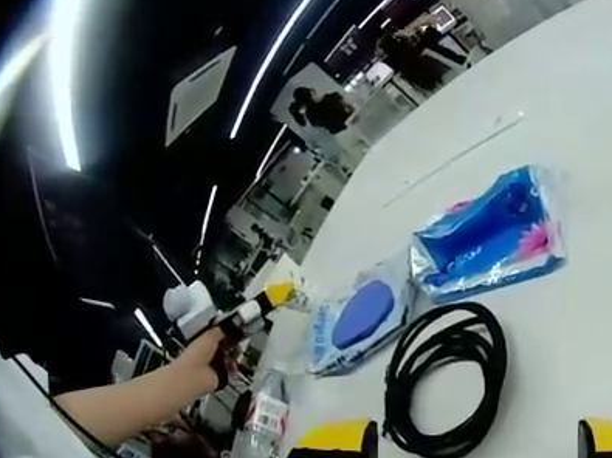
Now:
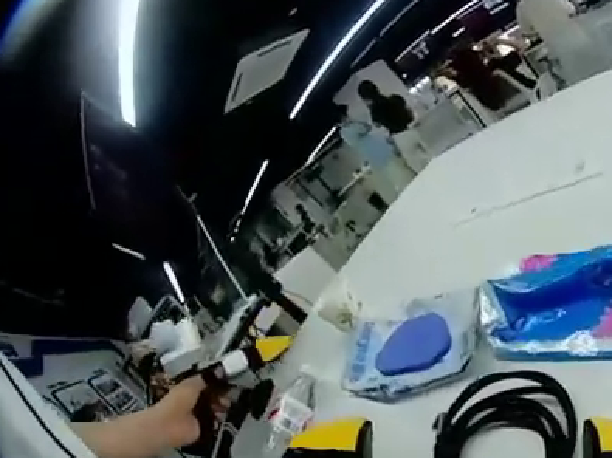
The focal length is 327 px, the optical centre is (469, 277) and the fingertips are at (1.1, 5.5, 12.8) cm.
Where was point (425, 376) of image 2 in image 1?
[374, 338]
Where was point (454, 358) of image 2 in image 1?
[396, 314]
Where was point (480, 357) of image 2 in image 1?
[418, 306]
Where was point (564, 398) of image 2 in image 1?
[492, 321]
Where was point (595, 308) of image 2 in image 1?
[514, 235]
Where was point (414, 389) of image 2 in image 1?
[365, 352]
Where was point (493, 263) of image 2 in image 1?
[425, 222]
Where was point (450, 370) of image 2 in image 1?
[393, 325]
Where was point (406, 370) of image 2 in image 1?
[358, 338]
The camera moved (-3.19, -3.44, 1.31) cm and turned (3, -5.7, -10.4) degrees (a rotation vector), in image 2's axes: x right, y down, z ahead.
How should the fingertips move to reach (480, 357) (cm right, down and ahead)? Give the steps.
Match in image 1: (418, 306)
Lens distortion: small
Corrected for the turn = (418, 306) rotated by (-3, 5.7, 10.4) degrees = (445, 316)
Parallax in y = 316 - 357 = -41 px
Pixels from centre = 316 - 277 = 39 px
Depth = (focal length * move down - pixels from centre * move ahead) / parallax = (327 * (-3.44) - 39 * 1.31) / (-41) = (-1124.88 - 51.09) / (-41) = -1175.97 / (-41) = 28.7 cm
Right of the camera ≈ 1.0 cm
Down from the camera ≈ 7.3 cm
Offset = (right, down, depth) - fingertips = (1.0, 7.3, 28.7) - (1.1, 5.5, 12.8) = (-0.1, 1.8, 15.9) cm
Is that point where the fingertips would close? no
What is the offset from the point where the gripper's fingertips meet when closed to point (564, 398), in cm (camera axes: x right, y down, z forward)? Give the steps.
Match in image 1: (492, 321)
Lens distortion: too large to triangulate
Depth ≈ 18.2 cm
Right of the camera ≈ 5.7 cm
Down from the camera ≈ 7.3 cm
Offset = (right, down, depth) - fingertips = (5.7, 7.3, 18.2) - (1.1, 5.5, 12.8) = (4.6, 1.8, 5.4) cm
Is that point where the fingertips would close? no
